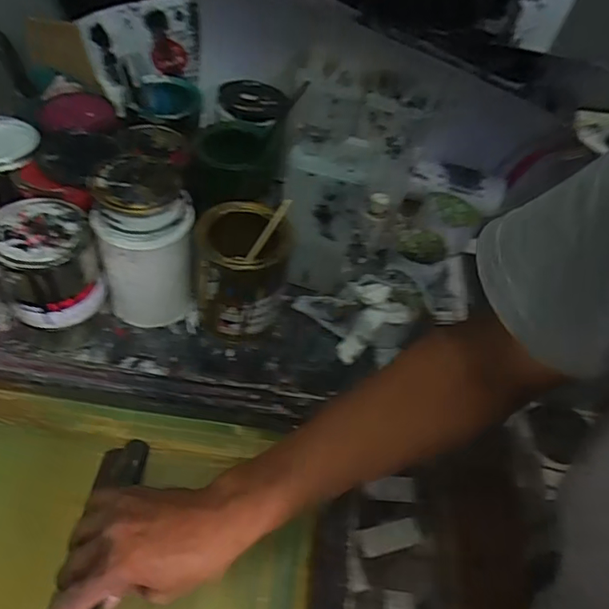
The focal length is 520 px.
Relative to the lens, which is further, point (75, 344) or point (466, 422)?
point (75, 344)

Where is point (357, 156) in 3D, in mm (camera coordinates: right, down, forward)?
(58, -168, 610)

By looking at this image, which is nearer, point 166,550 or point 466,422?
point 166,550

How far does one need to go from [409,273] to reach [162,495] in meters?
0.478

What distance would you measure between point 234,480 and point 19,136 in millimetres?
512

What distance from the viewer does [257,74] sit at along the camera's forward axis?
77.9cm

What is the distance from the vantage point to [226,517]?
1.194ft

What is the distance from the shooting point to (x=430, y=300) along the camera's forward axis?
0.741 meters

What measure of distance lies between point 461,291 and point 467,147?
0.206 metres

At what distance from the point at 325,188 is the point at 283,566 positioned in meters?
0.393

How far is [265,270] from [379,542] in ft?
1.001

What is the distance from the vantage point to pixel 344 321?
2.253 feet

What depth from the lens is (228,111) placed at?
2.416ft

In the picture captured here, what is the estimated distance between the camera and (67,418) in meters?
0.532

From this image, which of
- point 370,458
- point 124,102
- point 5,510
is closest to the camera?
point 370,458

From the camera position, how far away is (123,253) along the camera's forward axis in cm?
55.4

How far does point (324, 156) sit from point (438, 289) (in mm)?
270

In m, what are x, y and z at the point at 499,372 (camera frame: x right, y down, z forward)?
(0.144, 0.051, 0.405)

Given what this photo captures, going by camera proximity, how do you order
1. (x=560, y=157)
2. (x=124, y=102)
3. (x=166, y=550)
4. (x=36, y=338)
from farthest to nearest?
1. (x=560, y=157)
2. (x=124, y=102)
3. (x=36, y=338)
4. (x=166, y=550)

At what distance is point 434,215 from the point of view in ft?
2.773

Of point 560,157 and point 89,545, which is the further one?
point 560,157

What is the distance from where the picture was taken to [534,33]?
723mm

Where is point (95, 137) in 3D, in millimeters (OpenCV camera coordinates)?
(-261, -208, 630)
